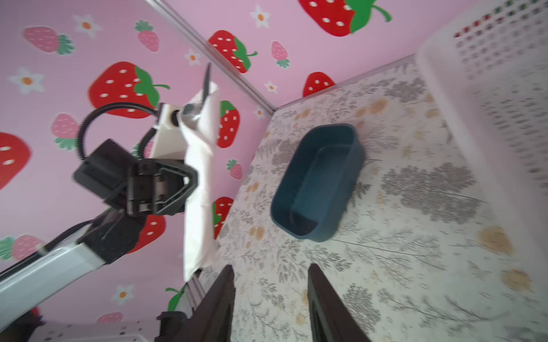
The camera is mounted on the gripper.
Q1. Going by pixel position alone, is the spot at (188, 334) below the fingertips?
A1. Yes.

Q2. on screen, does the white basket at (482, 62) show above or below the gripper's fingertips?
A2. The white basket at (482, 62) appears above the gripper's fingertips in the picture.

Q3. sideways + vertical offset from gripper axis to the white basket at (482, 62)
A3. Shift 0.331 meters to the right and 0.090 meters up.

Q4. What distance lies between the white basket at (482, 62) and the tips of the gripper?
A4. 0.435 meters, roughly.

